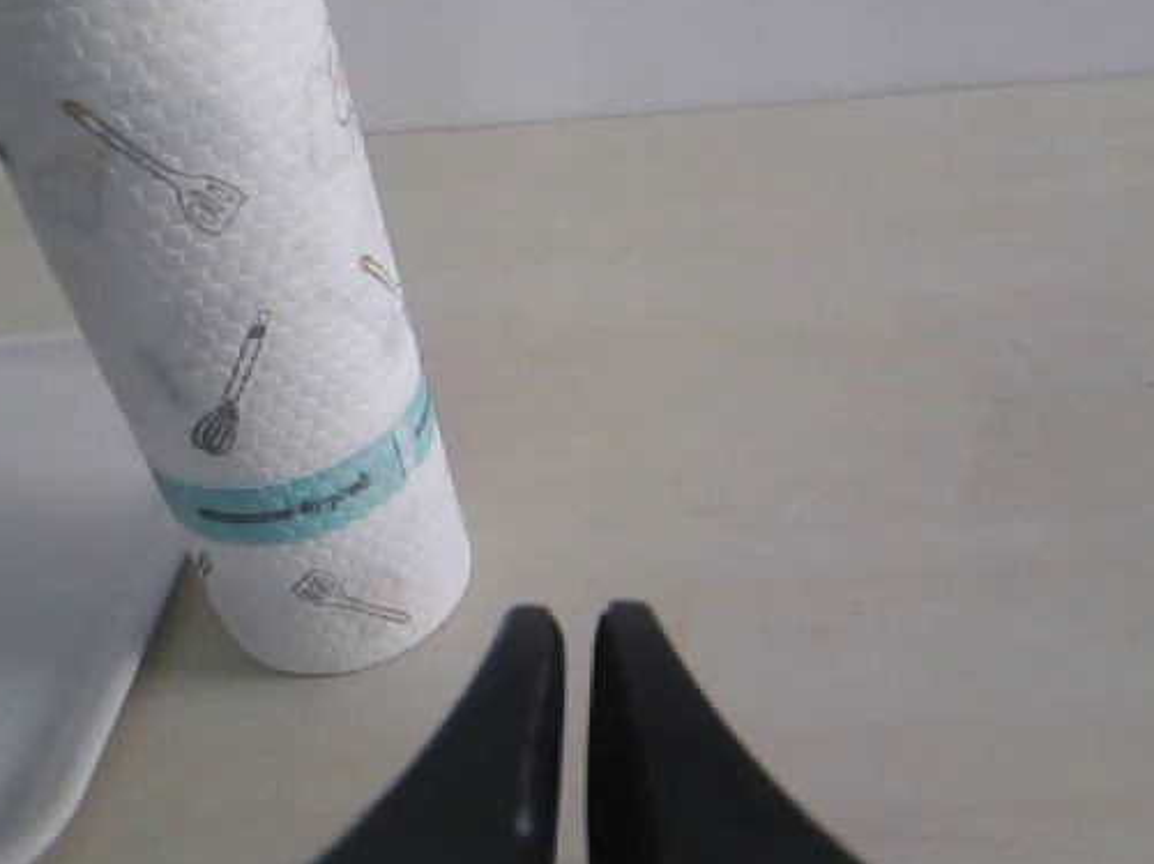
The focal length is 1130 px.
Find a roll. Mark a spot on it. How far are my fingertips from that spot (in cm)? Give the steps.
Where the fingertips would meet: at (581, 684), depth ≈ 12.0 cm
Roll: at (137, 28), depth ≈ 22.6 cm
Forward = object depth - fingertip depth = 22.6 - 12.0 = 10.6 cm
Right of the fingertips ≈ -8.8 cm
Down from the fingertips ≈ -10.2 cm
Straight-line distance = √(forward² + right² + down²) = √(10.6² + (-8.8)² + (-10.2)²) = 17.1 cm
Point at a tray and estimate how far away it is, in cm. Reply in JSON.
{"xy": [19, 544], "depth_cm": 40.6}
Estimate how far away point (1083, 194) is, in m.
0.540
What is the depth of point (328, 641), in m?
0.335
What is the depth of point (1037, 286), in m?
0.479
